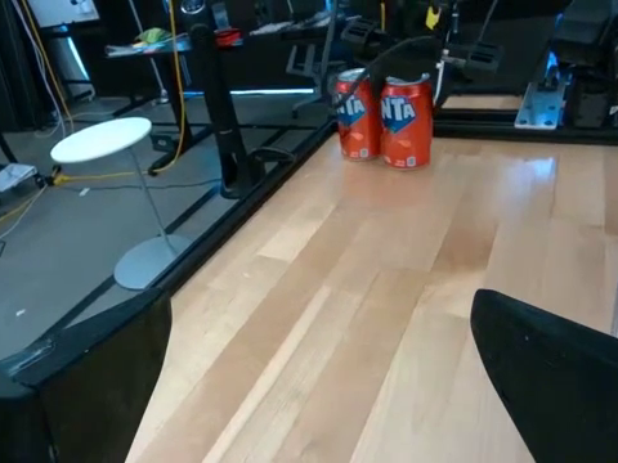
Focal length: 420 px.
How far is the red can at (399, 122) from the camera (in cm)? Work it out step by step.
True size ≈ 6.4 cm
Endpoints: (383, 122), (431, 122)
Size in pixels = 431 − 383 = 48 px
Distance = focal length × true size / size in pixels = 420 × 6.4 / 48 = 56.0 cm
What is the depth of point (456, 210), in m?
0.490
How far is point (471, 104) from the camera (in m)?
0.733
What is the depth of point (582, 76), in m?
0.527
